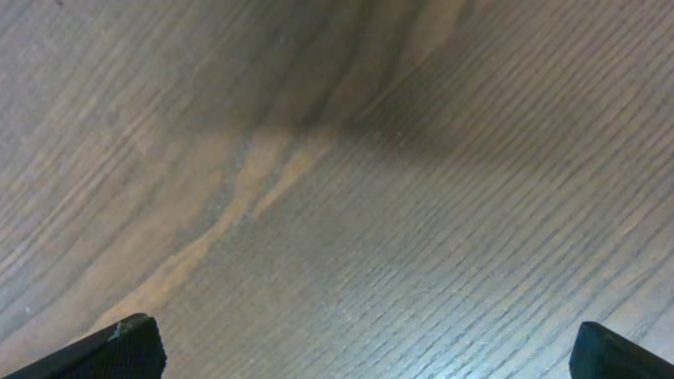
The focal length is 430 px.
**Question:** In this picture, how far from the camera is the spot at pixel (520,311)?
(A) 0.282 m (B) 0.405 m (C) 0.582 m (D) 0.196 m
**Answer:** D

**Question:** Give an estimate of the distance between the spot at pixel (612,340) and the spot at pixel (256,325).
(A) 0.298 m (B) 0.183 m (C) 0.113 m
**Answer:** B

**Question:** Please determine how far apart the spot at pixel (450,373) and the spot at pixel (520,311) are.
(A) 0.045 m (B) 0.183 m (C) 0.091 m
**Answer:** A

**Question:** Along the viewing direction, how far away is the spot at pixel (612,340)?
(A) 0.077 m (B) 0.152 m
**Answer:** A

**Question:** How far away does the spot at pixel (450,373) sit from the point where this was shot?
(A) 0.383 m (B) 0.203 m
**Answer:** B

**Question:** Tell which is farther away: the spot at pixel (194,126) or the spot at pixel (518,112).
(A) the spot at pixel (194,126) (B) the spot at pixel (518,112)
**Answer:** A

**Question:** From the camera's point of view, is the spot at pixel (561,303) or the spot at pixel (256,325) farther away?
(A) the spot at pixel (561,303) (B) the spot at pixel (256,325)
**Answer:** B

